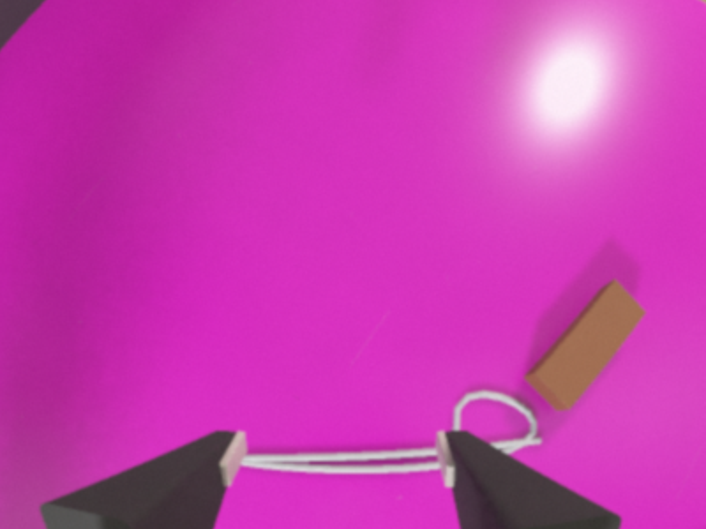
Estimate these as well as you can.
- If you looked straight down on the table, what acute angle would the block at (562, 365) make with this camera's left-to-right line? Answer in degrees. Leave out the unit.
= 42
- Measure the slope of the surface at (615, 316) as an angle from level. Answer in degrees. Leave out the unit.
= 0
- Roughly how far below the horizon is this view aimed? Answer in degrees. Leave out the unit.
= 71
